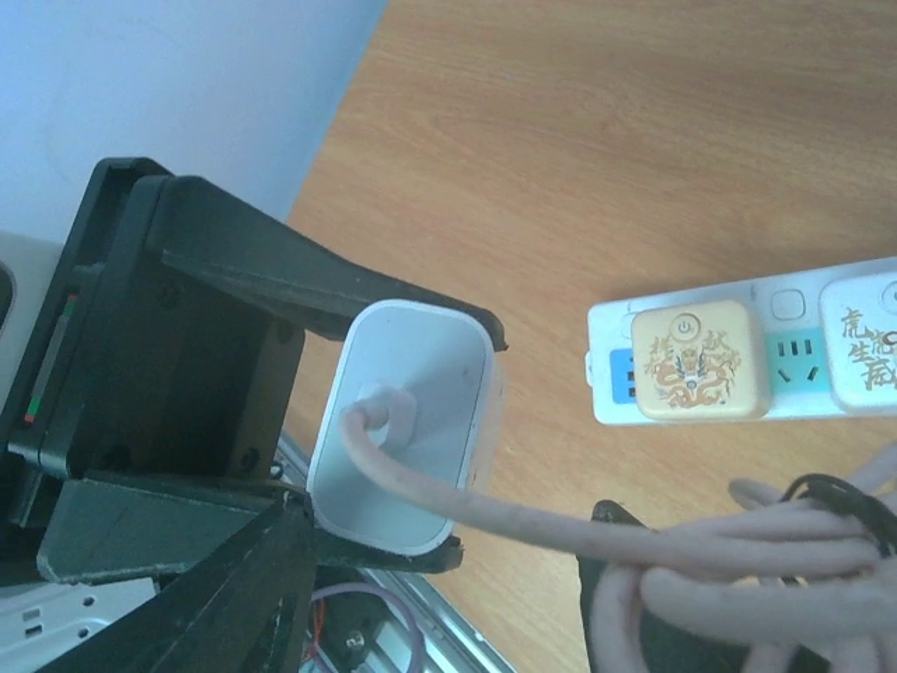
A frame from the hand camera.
1. The white power strip at column 810, row 356: how far in front of the fingers, along the direction the hand points?
a) 0.184 m
b) 0.108 m
a) 0.184 m
2. The plug at column 418, row 358: how far in front of the fingers, along the direction the hand points?
0.016 m.
3. Looking down from my wrist, is the white power strip at column 810, row 356 off to my left?
a) Yes
b) No
b) No
4. The plug at column 418, row 358: lateral and vertical shift needed to align the TCP?
a) 0.005 m left, 0.025 m down
b) 0.005 m left, 0.025 m up
b) 0.005 m left, 0.025 m up
